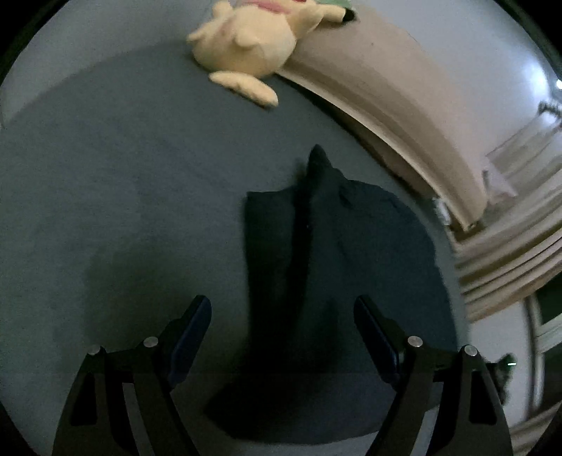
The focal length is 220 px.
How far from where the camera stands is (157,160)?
0.516 ft

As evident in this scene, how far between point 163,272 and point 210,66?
358 millimetres

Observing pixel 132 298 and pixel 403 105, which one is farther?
pixel 403 105

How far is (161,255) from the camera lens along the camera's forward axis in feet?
0.432

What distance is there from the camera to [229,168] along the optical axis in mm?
201

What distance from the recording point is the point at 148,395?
0.042 m

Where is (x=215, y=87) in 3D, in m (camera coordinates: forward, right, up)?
(0.254, -0.096, 0.229)

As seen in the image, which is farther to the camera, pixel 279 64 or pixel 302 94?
pixel 302 94

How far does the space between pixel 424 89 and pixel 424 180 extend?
319mm

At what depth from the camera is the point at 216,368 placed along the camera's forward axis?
0.120 meters

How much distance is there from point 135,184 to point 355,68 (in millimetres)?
540

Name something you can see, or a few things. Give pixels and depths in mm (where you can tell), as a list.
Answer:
- dark navy garment (337, 267)
- beige headboard (386, 105): 431 mm
- grey-blue bed (105, 196): 119 mm
- cream plush toy (246, 46)

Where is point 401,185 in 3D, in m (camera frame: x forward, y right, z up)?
(0.620, 0.411, 0.179)

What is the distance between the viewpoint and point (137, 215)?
13.1 centimetres

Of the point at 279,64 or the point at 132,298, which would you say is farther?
the point at 279,64

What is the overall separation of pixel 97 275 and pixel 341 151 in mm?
439

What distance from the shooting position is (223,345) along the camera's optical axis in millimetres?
130

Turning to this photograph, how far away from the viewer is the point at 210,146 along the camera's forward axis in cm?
19.9
